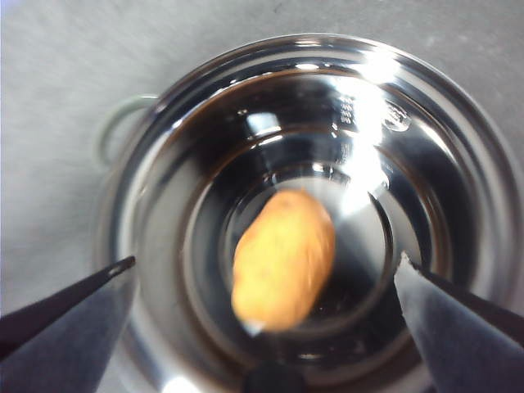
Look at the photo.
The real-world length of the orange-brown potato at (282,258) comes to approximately 9.3 centimeters.
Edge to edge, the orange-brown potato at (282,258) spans 6.3 centimeters.
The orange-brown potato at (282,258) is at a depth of 22.5 centimeters.
